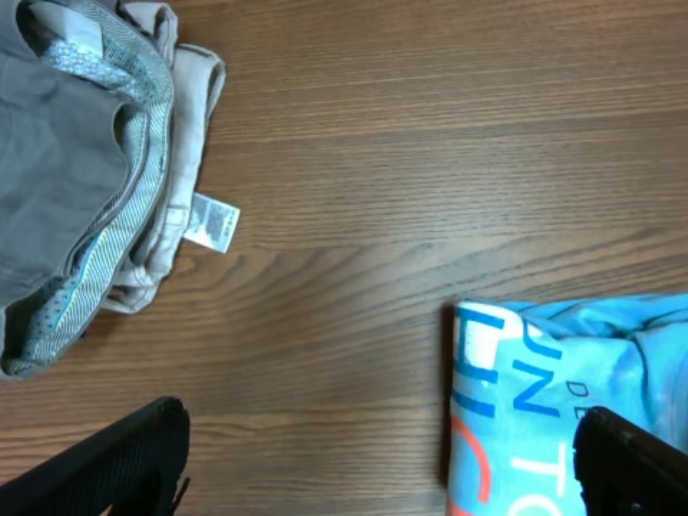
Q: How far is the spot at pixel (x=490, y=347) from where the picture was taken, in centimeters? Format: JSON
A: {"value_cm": 28.5}
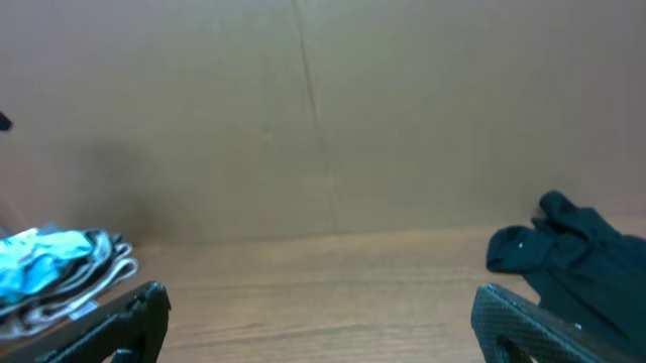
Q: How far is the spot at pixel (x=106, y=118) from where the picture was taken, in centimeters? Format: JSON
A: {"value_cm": 67.6}
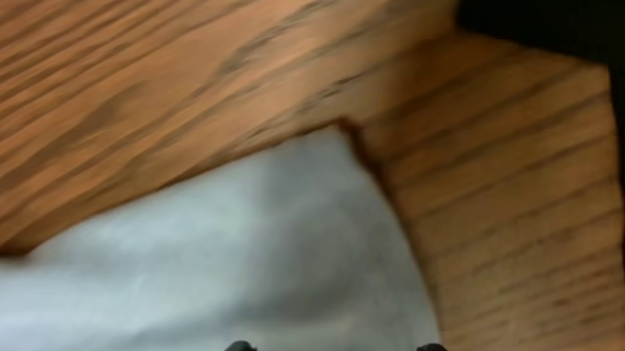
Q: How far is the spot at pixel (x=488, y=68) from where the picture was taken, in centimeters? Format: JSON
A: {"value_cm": 11.1}
